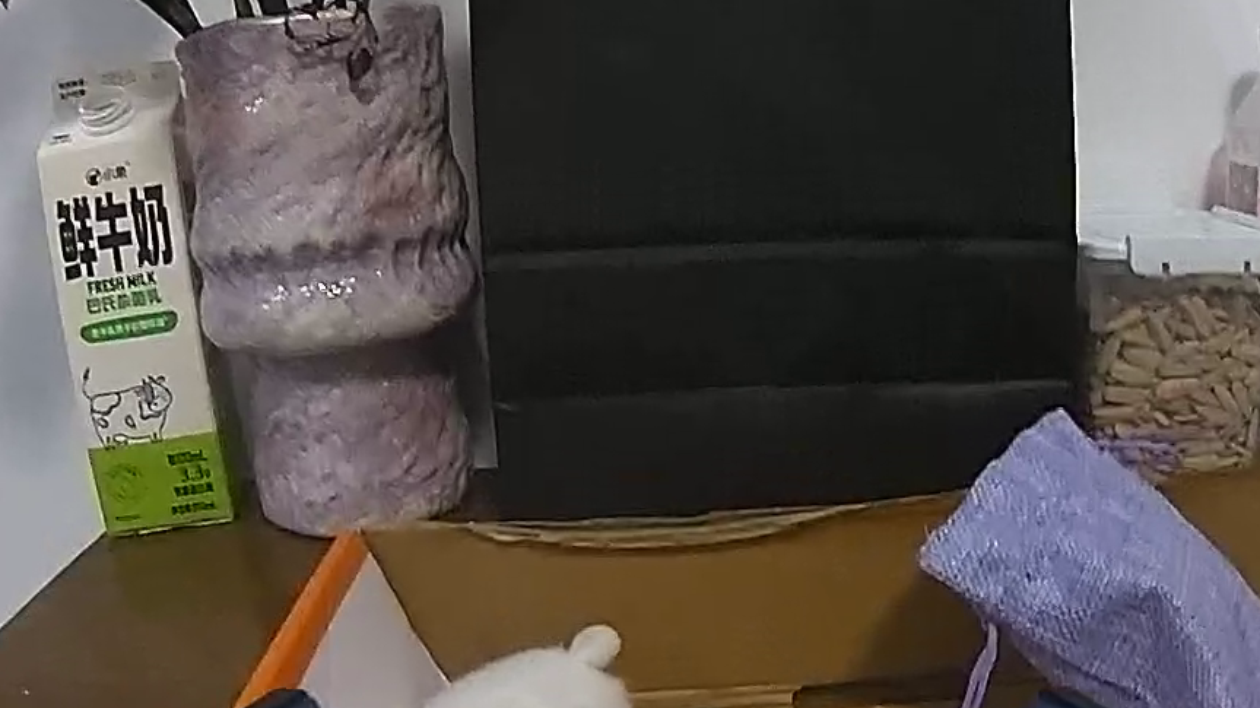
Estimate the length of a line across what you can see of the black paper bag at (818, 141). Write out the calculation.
Real size ≈ 25.0 cm
Edge pixels: (478, 158), (1072, 130)
Size in pixels = √((1072 - 478)² + (158 - 130)²) = 595 px
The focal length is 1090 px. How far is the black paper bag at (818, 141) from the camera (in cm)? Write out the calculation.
Depth = focal length × real size / size in pixels = 1090 × 25.0 / 595 = 45.8 cm
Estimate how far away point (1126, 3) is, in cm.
51.6
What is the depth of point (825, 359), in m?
0.466
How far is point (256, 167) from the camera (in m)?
0.431
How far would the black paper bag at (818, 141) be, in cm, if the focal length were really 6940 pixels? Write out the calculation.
Depth = focal length × real size / size in pixels = 6940 × 25.0 / 595 = 291.6 cm
